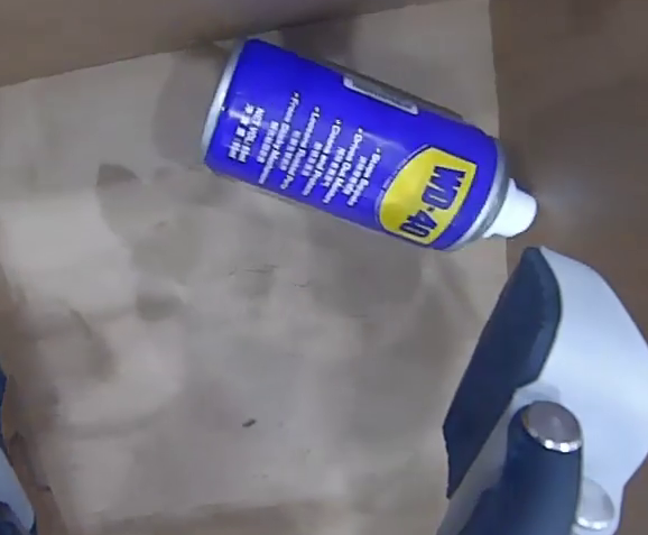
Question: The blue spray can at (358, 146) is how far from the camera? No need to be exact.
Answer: Approximately 167 mm

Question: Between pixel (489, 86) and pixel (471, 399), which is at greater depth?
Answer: Pixel (489, 86)

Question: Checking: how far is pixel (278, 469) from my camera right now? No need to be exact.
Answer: Approximately 248 mm

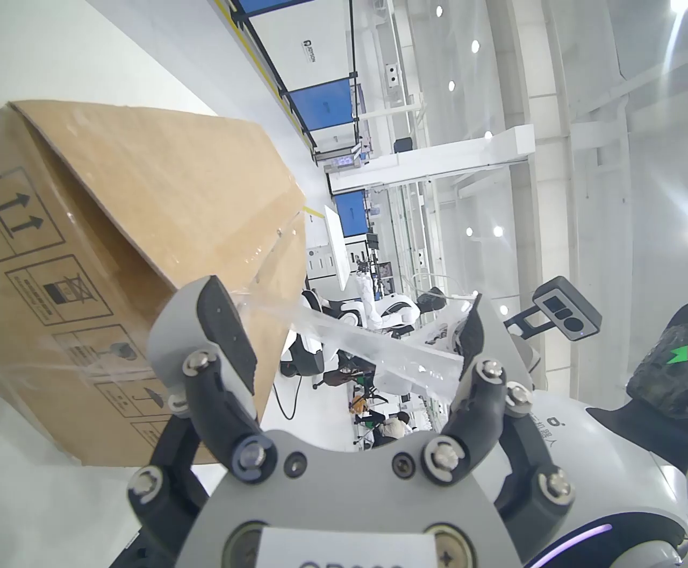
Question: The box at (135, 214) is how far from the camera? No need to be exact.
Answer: Approximately 109 mm

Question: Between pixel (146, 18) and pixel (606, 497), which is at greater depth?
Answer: Pixel (146, 18)

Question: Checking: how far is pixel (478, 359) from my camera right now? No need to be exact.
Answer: Approximately 86 mm

